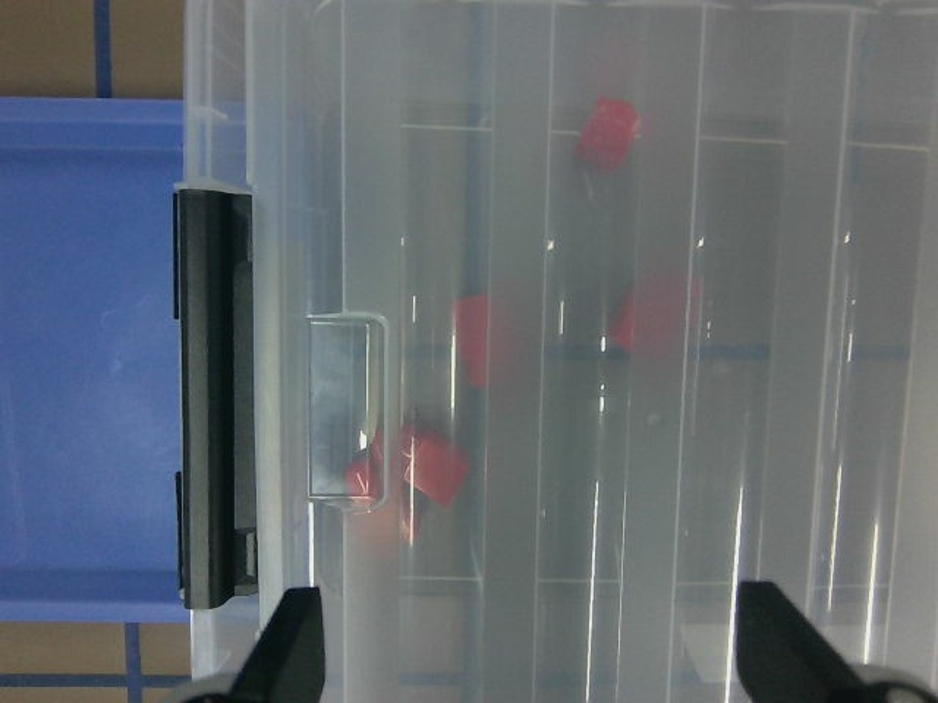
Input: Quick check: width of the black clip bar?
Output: 0.027 m
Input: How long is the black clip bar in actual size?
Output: 0.176 m
